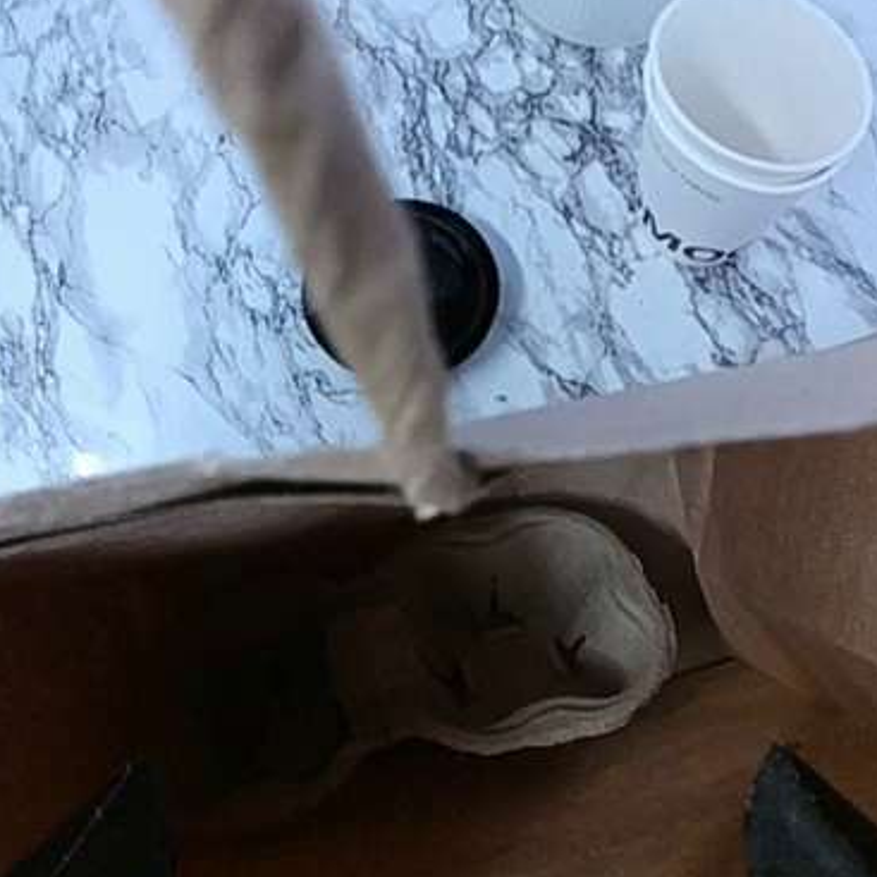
Which side of the lidless white cup seen at (x=761, y=92) would you tap to send it away from the middle of the picture, left or right?
A: right
B: left
Answer: B
Measuring how far the black lid seen at (x=457, y=256) is from the lidless white cup seen at (x=761, y=92), with the tape's end hooked on the black lid seen at (x=457, y=256), which way does the tape run across the photo: right or left?
A: left
B: right
Answer: B
